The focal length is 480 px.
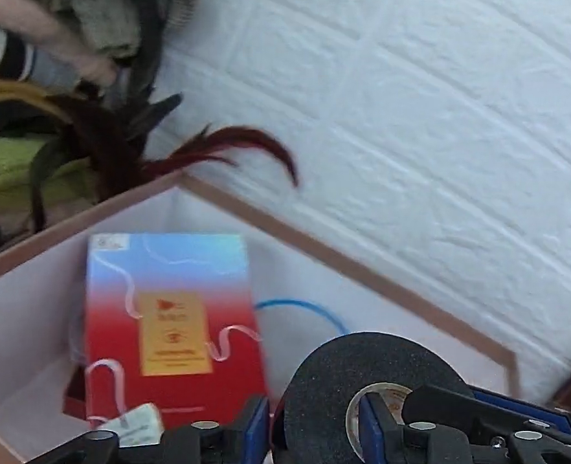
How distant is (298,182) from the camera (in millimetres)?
425

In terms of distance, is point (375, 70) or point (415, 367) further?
point (375, 70)

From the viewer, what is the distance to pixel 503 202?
378 millimetres

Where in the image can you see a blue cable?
[298, 303]

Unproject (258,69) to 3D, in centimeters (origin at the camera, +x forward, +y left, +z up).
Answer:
(40.4, 2.4, 14.2)

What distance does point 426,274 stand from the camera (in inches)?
16.40

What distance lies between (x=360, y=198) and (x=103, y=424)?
0.28 m

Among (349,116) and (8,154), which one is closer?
(8,154)

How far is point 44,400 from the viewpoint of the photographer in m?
0.28

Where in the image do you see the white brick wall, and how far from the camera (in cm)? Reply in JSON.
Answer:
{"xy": [488, 44], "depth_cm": 34.3}

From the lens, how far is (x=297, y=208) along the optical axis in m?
0.43

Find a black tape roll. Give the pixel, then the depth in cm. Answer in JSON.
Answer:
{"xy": [326, 426], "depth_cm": 13.5}

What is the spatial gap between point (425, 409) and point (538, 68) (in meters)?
0.32

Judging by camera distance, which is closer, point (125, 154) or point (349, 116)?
point (125, 154)

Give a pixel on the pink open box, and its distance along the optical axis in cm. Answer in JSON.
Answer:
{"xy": [358, 270], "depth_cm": 35.6}

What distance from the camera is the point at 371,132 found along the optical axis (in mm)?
394

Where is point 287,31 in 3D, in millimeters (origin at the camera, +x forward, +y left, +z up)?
(387, 0, 171)

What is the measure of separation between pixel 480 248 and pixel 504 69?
155 mm

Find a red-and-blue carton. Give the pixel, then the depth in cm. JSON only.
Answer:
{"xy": [171, 322], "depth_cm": 26.7}

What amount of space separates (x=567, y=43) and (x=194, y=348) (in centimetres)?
35.8

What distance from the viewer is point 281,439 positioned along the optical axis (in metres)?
0.13

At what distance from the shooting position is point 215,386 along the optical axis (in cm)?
25.2
